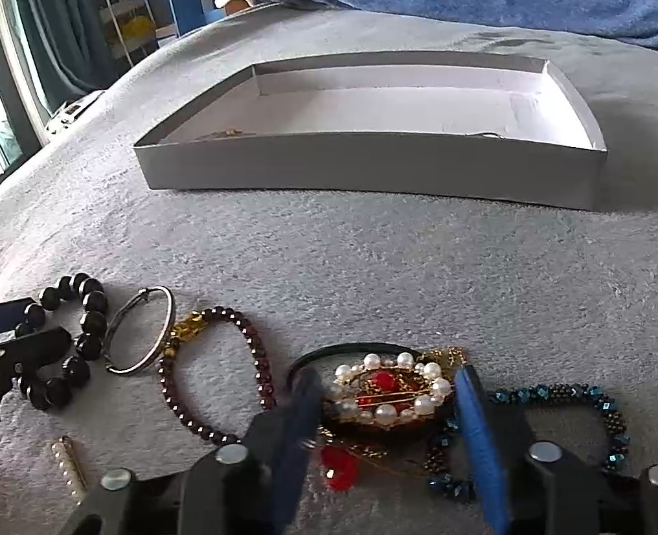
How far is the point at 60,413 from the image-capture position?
147 millimetres

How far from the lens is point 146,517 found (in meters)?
0.07

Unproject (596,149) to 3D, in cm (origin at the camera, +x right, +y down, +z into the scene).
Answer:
(12.7, -6.0, 15.5)

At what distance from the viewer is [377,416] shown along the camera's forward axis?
0.11 metres

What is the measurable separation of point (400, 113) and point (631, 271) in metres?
0.21

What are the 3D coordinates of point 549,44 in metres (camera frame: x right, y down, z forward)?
(0.312, -0.339, 0.457)

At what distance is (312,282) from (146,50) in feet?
7.41

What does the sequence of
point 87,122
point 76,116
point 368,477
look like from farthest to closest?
point 76,116
point 87,122
point 368,477

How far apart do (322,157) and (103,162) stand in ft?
0.89

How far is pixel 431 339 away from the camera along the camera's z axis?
0.475ft

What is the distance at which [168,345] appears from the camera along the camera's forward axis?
6.46 inches

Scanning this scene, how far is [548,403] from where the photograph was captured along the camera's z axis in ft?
0.38

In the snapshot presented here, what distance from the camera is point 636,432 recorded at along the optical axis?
97mm

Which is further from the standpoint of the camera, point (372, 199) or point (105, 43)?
point (105, 43)

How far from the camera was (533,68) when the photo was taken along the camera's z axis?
0.945 feet

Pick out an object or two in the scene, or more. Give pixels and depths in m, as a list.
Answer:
- pearl brooch (390, 394): 0.120 m
- grey box (370, 171): 0.208 m

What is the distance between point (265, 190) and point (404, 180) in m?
0.09

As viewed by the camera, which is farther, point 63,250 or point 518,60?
point 518,60
